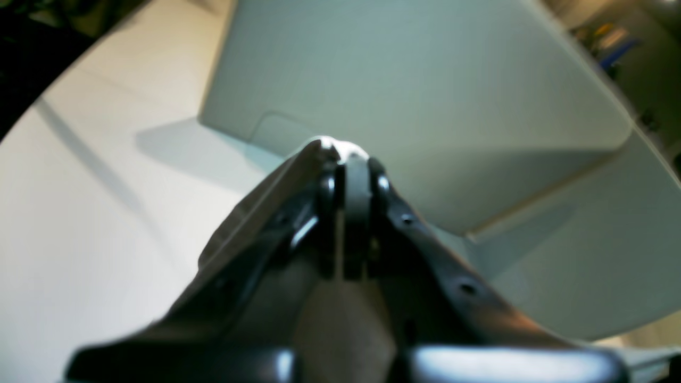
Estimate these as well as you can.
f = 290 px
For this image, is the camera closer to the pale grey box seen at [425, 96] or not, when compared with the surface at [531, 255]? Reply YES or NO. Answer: YES
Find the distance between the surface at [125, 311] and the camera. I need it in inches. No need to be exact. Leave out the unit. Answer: 14
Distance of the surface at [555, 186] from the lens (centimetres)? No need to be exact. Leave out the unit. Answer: 69
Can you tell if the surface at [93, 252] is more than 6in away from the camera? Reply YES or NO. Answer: YES
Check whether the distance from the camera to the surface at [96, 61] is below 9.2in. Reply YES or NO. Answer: NO
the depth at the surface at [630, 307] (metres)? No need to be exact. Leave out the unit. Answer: 0.55
